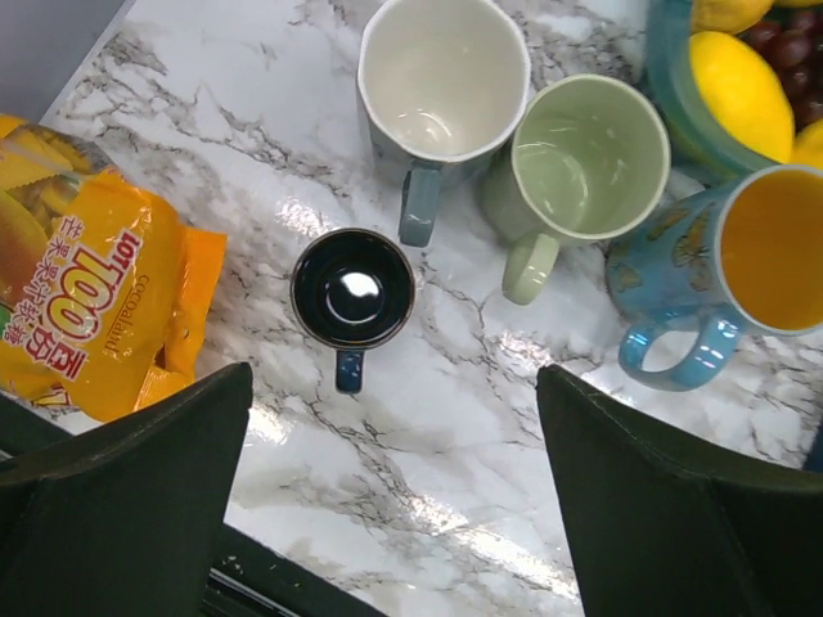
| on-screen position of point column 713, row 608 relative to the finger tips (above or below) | below |
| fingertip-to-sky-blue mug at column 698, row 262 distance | 7 inches |
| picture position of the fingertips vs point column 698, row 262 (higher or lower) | lower |
